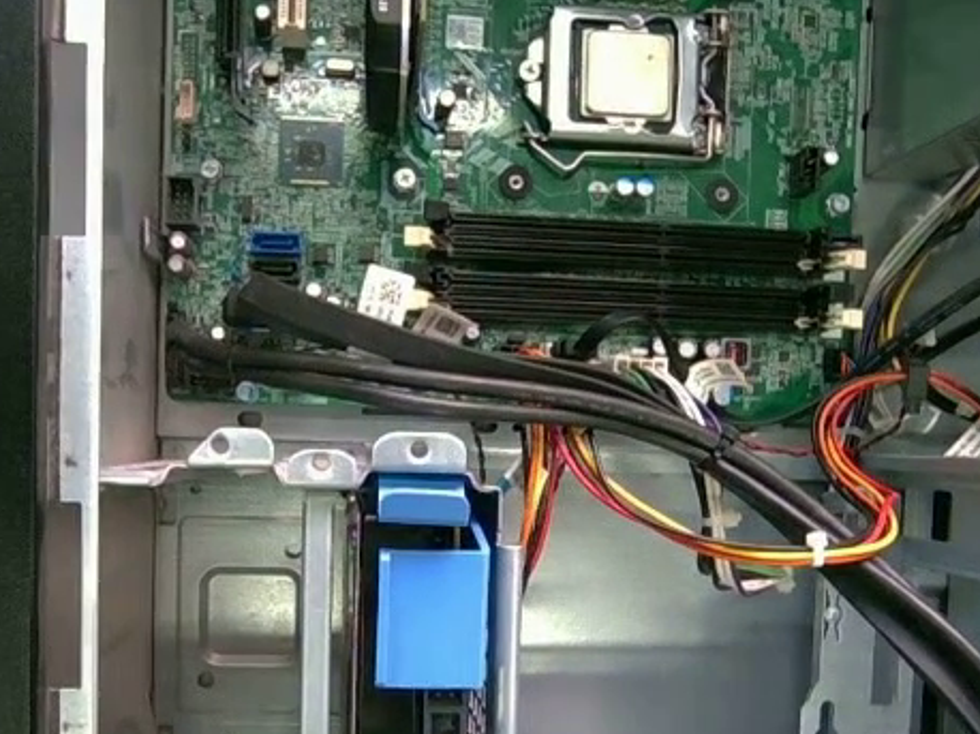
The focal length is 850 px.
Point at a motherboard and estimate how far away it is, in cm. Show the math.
Position in the image: (495, 155)
Endpoints: (166, 173), (855, 190)
Apparent size = √((855 - 166)² + (190 - 173)²) = 689 px
Physical size ≈ 24.6 cm
Depth = focal length × physical size / apparent size = 850 × 24.6 / 689 = 30.3 cm
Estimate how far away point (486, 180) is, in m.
0.295
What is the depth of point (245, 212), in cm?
28.8
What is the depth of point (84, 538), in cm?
14.4
